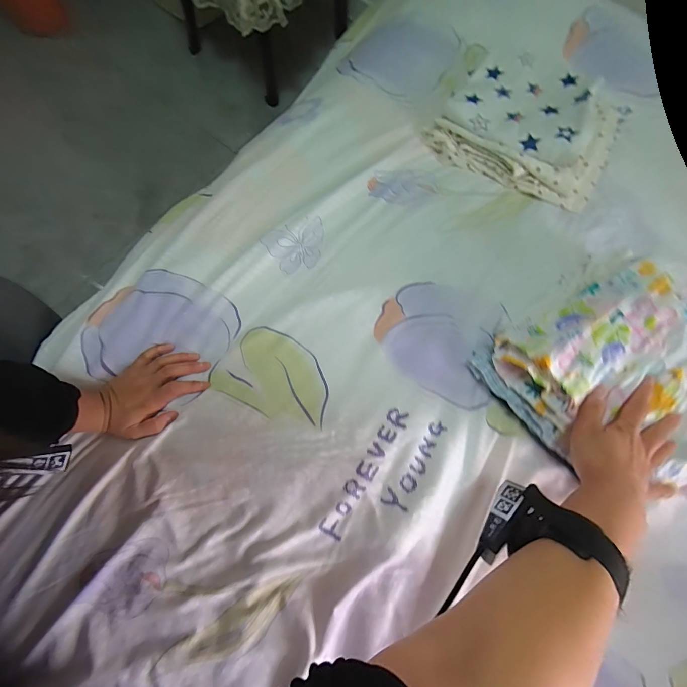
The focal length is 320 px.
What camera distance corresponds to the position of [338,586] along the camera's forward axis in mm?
346

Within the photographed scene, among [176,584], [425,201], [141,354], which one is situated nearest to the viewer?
[176,584]

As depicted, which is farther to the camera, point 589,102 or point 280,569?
point 589,102

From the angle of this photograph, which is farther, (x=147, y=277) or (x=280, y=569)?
(x=147, y=277)

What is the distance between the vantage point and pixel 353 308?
427 millimetres

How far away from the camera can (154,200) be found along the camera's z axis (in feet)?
3.276

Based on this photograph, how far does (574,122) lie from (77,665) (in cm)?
86.4

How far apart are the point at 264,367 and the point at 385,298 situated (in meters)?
0.187

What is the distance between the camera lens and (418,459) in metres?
0.385

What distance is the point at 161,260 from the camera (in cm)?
44.5

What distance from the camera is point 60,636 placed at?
32.9 cm

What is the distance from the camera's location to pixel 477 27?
0.535 metres

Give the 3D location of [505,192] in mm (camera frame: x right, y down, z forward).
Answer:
(243, -226, 473)

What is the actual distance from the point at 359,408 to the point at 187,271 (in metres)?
0.302

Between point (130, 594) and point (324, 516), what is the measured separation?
0.222m

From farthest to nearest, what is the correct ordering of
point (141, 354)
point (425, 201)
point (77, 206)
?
point (77, 206) → point (425, 201) → point (141, 354)

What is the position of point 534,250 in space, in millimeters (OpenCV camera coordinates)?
(271, -131, 448)

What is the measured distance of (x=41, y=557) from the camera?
14.00 inches

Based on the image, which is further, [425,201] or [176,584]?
[425,201]

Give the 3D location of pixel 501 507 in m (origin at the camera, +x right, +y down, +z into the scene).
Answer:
(0.141, 0.147, 0.284)

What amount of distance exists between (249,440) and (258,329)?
143 mm

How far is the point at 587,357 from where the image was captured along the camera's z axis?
0.329 metres

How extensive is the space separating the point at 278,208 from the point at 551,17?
1.862 feet
